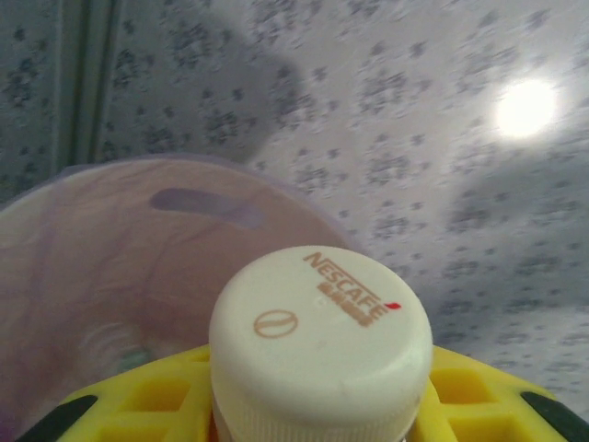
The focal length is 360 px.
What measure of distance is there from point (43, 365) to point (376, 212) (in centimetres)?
36.4

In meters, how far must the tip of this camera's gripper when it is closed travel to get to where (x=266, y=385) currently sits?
0.046

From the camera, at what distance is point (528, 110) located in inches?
12.53

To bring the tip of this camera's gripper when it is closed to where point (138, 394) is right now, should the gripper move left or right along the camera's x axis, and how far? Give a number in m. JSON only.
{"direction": "left", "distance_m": 0.032}

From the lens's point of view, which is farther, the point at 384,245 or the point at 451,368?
the point at 384,245

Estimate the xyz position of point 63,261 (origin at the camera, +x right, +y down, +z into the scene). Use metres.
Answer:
(-0.156, 0.027, 0.238)

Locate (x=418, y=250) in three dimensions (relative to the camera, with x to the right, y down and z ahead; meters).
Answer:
(0.154, 0.038, 0.465)

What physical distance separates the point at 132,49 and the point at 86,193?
0.214 metres

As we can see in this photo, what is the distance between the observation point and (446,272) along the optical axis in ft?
1.576

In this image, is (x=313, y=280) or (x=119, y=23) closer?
(x=313, y=280)

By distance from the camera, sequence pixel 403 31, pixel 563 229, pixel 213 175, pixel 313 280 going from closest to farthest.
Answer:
1. pixel 313 280
2. pixel 213 175
3. pixel 403 31
4. pixel 563 229

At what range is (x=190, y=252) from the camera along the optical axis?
12.55 inches

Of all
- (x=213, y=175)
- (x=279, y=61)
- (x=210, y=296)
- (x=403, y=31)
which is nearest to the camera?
(x=213, y=175)

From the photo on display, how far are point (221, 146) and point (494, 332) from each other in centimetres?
48.8

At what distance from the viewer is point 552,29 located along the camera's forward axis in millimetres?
275

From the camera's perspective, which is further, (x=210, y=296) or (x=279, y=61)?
(x=210, y=296)

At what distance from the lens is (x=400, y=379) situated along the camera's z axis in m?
0.053

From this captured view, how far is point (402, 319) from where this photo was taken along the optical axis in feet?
0.199

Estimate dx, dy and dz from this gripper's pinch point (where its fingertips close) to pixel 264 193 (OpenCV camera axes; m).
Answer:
(-0.027, -0.056, 0.181)

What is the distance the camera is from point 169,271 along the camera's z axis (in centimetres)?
33.4

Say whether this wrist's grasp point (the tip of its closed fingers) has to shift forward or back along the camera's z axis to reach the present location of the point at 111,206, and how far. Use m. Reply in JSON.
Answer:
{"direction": "forward", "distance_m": 0.142}

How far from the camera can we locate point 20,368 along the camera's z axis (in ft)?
0.903

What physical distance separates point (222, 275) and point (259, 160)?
0.144 metres

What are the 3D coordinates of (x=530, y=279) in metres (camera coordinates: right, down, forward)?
(0.298, 0.075, 0.461)

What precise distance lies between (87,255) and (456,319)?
50.5 centimetres

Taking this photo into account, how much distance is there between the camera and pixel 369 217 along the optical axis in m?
0.442

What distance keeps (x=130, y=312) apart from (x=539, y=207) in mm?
441
